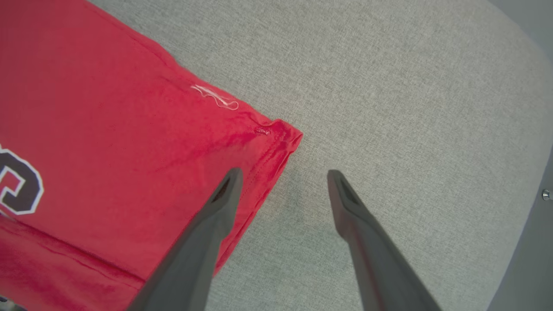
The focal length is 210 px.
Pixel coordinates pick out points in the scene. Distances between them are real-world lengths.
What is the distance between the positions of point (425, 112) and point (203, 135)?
20.0 centimetres

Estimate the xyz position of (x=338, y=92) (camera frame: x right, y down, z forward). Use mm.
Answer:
(55, -53, 181)

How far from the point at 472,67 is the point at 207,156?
0.893 feet

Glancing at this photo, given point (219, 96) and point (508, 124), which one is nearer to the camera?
point (219, 96)

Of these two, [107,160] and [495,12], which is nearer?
[107,160]

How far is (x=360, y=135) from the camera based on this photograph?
18.4cm

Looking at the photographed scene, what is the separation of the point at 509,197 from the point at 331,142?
21.4 centimetres

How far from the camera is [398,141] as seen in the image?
190 mm

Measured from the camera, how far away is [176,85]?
0.527 ft

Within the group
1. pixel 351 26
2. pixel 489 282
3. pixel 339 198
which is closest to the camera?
pixel 339 198

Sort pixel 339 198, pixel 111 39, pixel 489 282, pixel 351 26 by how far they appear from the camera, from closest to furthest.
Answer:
pixel 339 198, pixel 111 39, pixel 351 26, pixel 489 282

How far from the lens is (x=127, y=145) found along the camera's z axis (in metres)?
0.160

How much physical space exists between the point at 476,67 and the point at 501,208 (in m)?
0.152

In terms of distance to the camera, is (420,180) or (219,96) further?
(420,180)

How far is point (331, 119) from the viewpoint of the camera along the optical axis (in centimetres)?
18.1

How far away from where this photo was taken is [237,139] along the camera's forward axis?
167mm

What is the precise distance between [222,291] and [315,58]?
21.4 centimetres

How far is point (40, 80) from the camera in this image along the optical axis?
15.1cm

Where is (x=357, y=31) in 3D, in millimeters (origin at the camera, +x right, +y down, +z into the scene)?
(74, -110, 185)

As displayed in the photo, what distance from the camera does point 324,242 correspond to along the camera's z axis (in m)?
0.183

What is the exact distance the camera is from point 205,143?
165 mm

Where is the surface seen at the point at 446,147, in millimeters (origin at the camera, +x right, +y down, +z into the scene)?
(165, -7, 198)

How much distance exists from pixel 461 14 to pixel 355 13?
12.5cm
